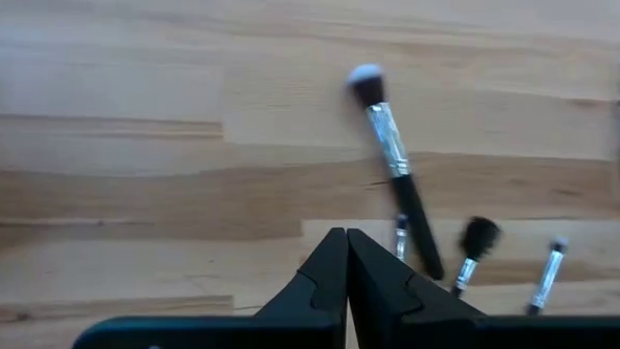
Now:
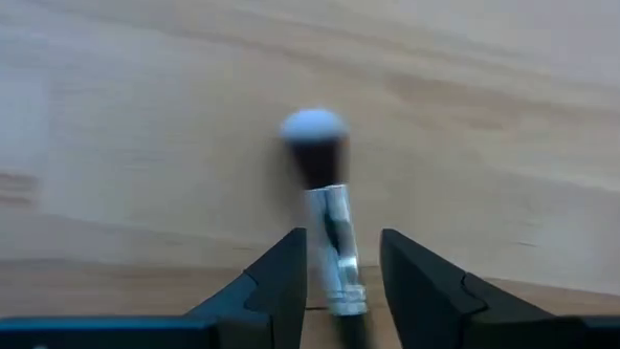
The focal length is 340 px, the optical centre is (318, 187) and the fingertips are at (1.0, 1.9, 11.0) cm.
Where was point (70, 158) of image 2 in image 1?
[233, 108]
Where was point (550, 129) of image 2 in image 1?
[488, 62]
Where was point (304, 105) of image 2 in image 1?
[358, 63]
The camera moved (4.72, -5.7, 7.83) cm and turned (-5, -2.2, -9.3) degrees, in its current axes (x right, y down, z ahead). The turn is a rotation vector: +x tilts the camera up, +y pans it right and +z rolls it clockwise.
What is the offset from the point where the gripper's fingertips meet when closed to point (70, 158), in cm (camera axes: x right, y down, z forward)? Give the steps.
Match in image 1: (233, 108)
Lens distortion: small
Corrected for the turn = (233, 108) rotated by (5, 2.2, 9.3) degrees = (261, 65)
Parallax in x = 261 - 70 = 191 px
Pixels from centre = 261 - 318 = -57 px
Depth = (focal length × move right - pixels from centre × move ahead) / parallax = (340 × 4.72 - (-57) × 7.83) / 191 = (1604.8 - (-446.31)) / 191 = 2051.11 / 191 = 10.7 cm
Right of the camera = (x - centre x) × depth / focal length = (70 - 318) × 10.7 / 340 = -7.8 cm
Down from the camera = (y - centre y) × depth / focal length = (158 - 187) × 10.7 / 340 = -0.9 cm
Offset = (right, down, depth) - fingertips = (-7.8, -0.9, 10.7) - (1.0, 1.9, 11.0) = (-8.8, -2.8, -0.3) cm
Is that point where the fingertips would close? no
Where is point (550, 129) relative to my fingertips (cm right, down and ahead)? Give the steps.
Match in image 1: (488, 62)
Lens distortion: small
Corrected for the turn = (488, 62) rotated by (5, 2.2, 9.3) degrees = (532, 56)
Parallax in y = 56 - 129 = -73 px
Pixels from centre = 56 - 187 = -131 px
Depth = (focal length × move down - pixels from centre × move ahead) / parallax = (340 × (-5.7) - (-131) × 7.83) / (-73) = (-1938 - (-1025.73)) / (-73) = -912.27 / (-73) = 12.5 cm
Right of the camera = (x - centre x) × depth / focal length = (550 - 318) × 12.5 / 340 = 8.5 cm
Down from the camera = (y - centre y) × depth / focal length = (129 - 187) × 12.5 / 340 = -2.1 cm
Offset = (right, down, depth) - fingertips = (8.5, -2.1, 12.5) - (1.0, 1.9, 11.0) = (7.5, -4.0, 1.5) cm
Is that point where the fingertips would close? no
